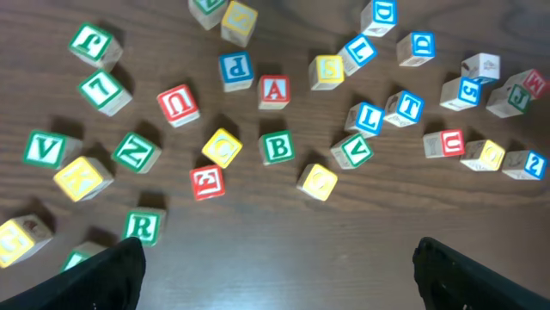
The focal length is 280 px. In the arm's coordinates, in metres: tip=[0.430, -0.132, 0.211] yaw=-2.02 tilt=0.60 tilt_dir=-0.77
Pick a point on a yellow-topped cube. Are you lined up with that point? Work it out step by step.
Yellow-topped cube: pixel (318, 181)
Going straight down, the gripper lands at: (233, 206)
Error right in the image ≈ 0.086 m
Error up in the image ≈ 0.028 m
Image right, in the arm's axes = (cos(yaw), sin(yaw)) = (cos(-2.02), sin(-2.02)) = (-0.434, -0.901)
Image up, in the arm's axes = (-sin(yaw), cos(yaw)) = (0.901, -0.434)
Move = error right × image right + error up × image up = 0.086 × (-0.434, -0.901) + 0.028 × (0.901, -0.434) = (-0.012, -0.090) m
Target = tip + move = (0.430, -0.132) + (-0.012, -0.090) = (0.418, -0.222) m
Length of the move = √((-0.012)² + (-0.090)²) = 0.091 m
Lined up (within 0.02 m)? 0.091 ≥ 0.02, so no
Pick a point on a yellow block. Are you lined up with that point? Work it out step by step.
Yellow block: pixel (222, 147)
Going straight down, the gripper lands at: (233, 206)
Error right in the image ≈ -0.015 m
Error up in the image ≈ 0.061 m
Image right, in the arm's axes = (cos(yaw), sin(yaw)) = (cos(-2.02), sin(-2.02)) = (-0.434, -0.901)
Image up, in the arm's axes = (-sin(yaw), cos(yaw)) = (0.901, -0.434)
Move = error right × image right + error up × image up = -0.015 × (-0.434, -0.901) + 0.061 × (0.901, -0.434) = (0.061, -0.013) m
Target = tip + move = (0.430, -0.132) + (0.061, -0.013) = (0.491, -0.145) m
Length of the move = √(0.061² + (-0.013)²) = 0.062 m
Lined up (within 0.02 m)? 0.062 ≥ 0.02, so no
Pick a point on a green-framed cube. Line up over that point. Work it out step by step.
Green-framed cube: pixel (52, 149)
Going straight down, the gripper lands at: (233, 206)
Error right in the image ≈ -0.165 m
Error up in the image ≈ 0.054 m
Image right, in the arm's axes = (cos(yaw), sin(yaw)) = (cos(-2.02), sin(-2.02)) = (-0.434, -0.901)
Image up, in the arm's axes = (-sin(yaw), cos(yaw)) = (0.901, -0.434)
Move = error right × image right + error up × image up = -0.165 × (-0.434, -0.901) + 0.054 × (0.901, -0.434) = (0.120, 0.125) m
Target = tip + move = (0.430, -0.132) + (0.120, 0.125) = (0.550, -0.007) m
Length of the move = √(0.120² + 0.125²) = 0.173 m
Already lined up (within 0.02 m)? 0.173 ≥ 0.02, so no
